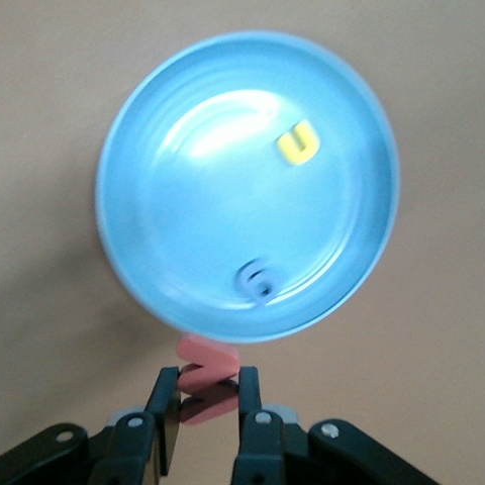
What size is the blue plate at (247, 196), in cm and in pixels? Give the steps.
Real size ~ 19.8 cm
Edge pixels: (136, 298), (358, 77)
Size in pixels = sqrt((358 - 136)**2 + (298 - 77)**2) = 313 px
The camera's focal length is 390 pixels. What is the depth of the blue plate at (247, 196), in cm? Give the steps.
Distance = focal length * real size / size in pixels = 390 * 19.8 / 313 = 24.7 cm
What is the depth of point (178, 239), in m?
0.267
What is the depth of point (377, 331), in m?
0.324
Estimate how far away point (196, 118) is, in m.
0.252
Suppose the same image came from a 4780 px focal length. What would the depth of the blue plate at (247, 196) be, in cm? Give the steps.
Distance = focal length * real size / size in pixels = 4780 * 19.8 / 313 = 302.4 cm
